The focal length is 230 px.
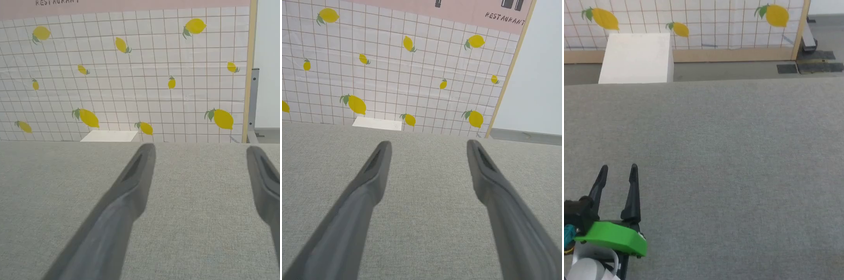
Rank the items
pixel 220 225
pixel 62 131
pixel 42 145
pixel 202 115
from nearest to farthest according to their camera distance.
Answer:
pixel 220 225 < pixel 42 145 < pixel 202 115 < pixel 62 131

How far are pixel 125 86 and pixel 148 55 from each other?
0.165 metres

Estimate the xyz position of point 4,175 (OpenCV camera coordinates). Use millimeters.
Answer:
(-221, 59, 437)

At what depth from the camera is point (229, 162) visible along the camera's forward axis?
1.182ft

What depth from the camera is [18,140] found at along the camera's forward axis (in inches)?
51.59

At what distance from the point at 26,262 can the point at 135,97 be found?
78.0 cm

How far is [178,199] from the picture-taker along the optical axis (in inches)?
11.87

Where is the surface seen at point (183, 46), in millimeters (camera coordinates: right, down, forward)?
(156, -343, 818)

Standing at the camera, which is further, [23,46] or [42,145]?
[23,46]

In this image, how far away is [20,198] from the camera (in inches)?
14.40

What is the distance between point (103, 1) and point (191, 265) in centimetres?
89.1

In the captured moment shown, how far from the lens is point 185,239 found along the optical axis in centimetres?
24.7

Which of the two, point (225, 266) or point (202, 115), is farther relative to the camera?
point (202, 115)

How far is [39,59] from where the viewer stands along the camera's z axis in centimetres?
103.1

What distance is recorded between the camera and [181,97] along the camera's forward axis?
0.913 metres

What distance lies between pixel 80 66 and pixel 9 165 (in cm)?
62.1

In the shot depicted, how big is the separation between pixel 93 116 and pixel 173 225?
2.896ft

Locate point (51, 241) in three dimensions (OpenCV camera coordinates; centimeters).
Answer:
(-9.6, 11.3, 28.6)

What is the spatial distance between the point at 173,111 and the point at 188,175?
0.638 m

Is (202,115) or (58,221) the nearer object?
(58,221)

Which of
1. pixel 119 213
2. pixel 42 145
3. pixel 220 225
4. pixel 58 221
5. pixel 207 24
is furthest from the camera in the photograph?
pixel 207 24

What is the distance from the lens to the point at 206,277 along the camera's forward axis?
207 mm

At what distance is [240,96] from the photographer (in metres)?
0.829
